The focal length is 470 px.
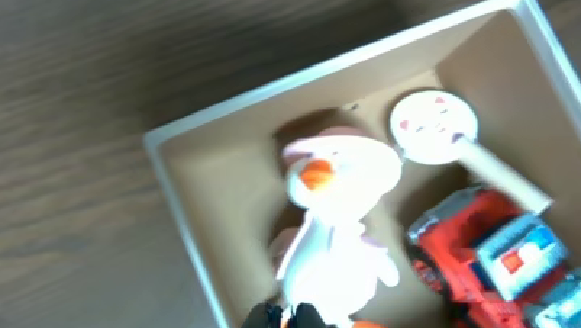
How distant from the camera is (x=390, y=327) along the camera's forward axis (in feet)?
0.93

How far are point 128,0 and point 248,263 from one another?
18.4cm

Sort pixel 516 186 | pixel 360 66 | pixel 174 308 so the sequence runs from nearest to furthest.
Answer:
pixel 360 66 → pixel 516 186 → pixel 174 308

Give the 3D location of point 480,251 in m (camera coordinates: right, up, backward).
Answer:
(0.093, -0.043, -0.234)

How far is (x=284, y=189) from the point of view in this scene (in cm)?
28.9

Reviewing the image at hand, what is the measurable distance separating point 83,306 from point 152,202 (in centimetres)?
7.1

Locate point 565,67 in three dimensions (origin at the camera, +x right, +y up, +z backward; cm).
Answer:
(12.4, 4.3, -21.4)

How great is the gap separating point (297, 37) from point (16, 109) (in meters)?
0.18

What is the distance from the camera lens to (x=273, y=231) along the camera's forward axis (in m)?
0.28

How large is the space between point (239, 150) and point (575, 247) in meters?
0.19

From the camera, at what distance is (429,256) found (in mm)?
262

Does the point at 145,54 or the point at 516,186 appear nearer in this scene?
the point at 516,186

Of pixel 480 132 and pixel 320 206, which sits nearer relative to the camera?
pixel 320 206

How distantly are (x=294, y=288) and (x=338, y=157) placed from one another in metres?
0.07

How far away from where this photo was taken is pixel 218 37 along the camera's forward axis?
0.30 m

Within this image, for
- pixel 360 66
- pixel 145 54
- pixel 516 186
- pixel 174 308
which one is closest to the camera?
pixel 360 66

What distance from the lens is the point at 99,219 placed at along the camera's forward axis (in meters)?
0.28

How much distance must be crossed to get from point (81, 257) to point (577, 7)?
0.37m

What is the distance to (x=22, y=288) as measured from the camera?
0.865 feet

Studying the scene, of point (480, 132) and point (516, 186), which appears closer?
point (516, 186)

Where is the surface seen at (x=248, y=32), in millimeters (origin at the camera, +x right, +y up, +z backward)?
(-28, 86, -306)

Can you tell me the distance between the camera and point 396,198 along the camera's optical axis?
296 mm

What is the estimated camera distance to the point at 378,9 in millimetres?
321
